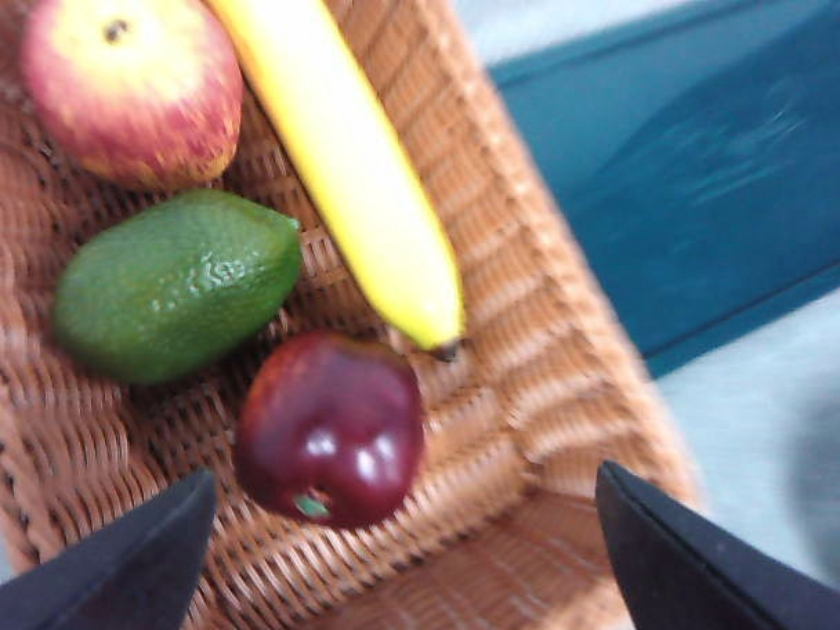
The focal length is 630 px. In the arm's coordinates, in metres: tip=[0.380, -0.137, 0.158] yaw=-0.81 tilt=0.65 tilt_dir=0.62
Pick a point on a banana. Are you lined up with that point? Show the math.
Banana: pixel (350, 166)
Going straight down, the gripper lands at: (387, 494)
Offset right in the picture ≈ -0.013 m
Offset up in the picture ≈ 0.116 m
Picture right, in the arm's axes = (cos(yaw), sin(yaw)) = (cos(-0.81), sin(-0.81)) = (0.689, -0.724)
Picture up, in the arm's axes = (-sin(yaw), cos(yaw)) = (0.724, 0.689)
Move = offset right · picture right + offset up · picture up = -0.013 · (0.689, -0.724) + 0.116 · (0.724, 0.689) = (0.075, 0.089) m
Target = tip + move = (0.380, -0.137) + (0.075, 0.089) = (0.455, -0.048) m
Distance to move = √(0.075² + 0.089²) = 0.116 m
Lined up (within 0.02 m)? 0.116 ≥ 0.02, so no
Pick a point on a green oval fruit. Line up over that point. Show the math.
Green oval fruit: pixel (178, 283)
Going straight down, the gripper lands at: (387, 494)
Offset right in the picture ≈ -0.066 m
Offset up in the picture ≈ 0.064 m
Picture right, in the arm's axes = (cos(yaw), sin(yaw)) = (cos(-0.81), sin(-0.81)) = (0.689, -0.724)
Picture up, in the arm's axes = (-sin(yaw), cos(yaw)) = (0.724, 0.689)
Move = offset right · picture right + offset up · picture up = -0.066 · (0.689, -0.724) + 0.064 · (0.724, 0.689) = (0.001, 0.092) m
Target = tip + move = (0.380, -0.137) + (0.001, 0.092) = (0.381, -0.045) m
Distance to move = √(0.001² + 0.092²) = 0.092 m
Lined up before moving (within 0.02 m)? 0.092 ≥ 0.02, so no
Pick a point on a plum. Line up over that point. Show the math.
Plum: pixel (330, 430)
Going straight down, the gripper lands at: (387, 494)
Offset right in the picture ≈ -0.017 m
Offset up in the picture ≈ 0.019 m
Picture right, in the arm's axes = (cos(yaw), sin(yaw)) = (cos(-0.81), sin(-0.81)) = (0.689, -0.724)
Picture up, in the arm's axes = (-sin(yaw), cos(yaw)) = (0.724, 0.689)
Move = offset right · picture right + offset up · picture up = -0.017 · (0.689, -0.724) + 0.019 · (0.724, 0.689) = (0.002, 0.025) m
Target = tip + move = (0.380, -0.137) + (0.002, 0.025) = (0.382, -0.112) m
Distance to move = √(0.002² + 0.025²) = 0.025 m
Lined up before moving (within 0.02 m)? 0.025 ≥ 0.02, so no
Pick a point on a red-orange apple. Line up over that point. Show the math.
Red-orange apple: pixel (129, 83)
Going straight down, the gripper lands at: (387, 494)
Offset right in the picture ≈ -0.082 m
Offset up in the picture ≈ 0.124 m
Picture right, in the arm's axes = (cos(yaw), sin(yaw)) = (cos(-0.81), sin(-0.81)) = (0.689, -0.724)
Picture up, in the arm's axes = (-sin(yaw), cos(yaw)) = (0.724, 0.689)
Move = offset right · picture right + offset up · picture up = -0.082 · (0.689, -0.724) + 0.124 · (0.724, 0.689) = (0.033, 0.145) m
Target = tip + move = (0.380, -0.137) + (0.033, 0.145) = (0.413, 0.008) m
Distance to move = √(0.033² + 0.145²) = 0.149 m
Lined up before moving (within 0.02 m)? 0.149 ≥ 0.02, so no
